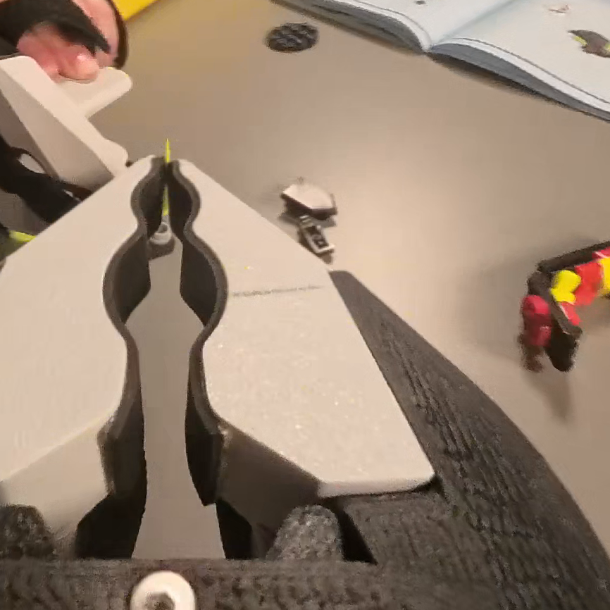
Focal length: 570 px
The distance from the camera to the point at (58, 269) is 8.9 cm.
The z-distance from the camera to the point at (509, 78) is 31.1 cm.
As far as I can tell, the point at (46, 121) is 15.3 cm from the camera.
The camera sees the point at (503, 461) at a depth of 7.7 cm.
The distance between the camera and the point at (304, 426) comes out to 7.6 cm.
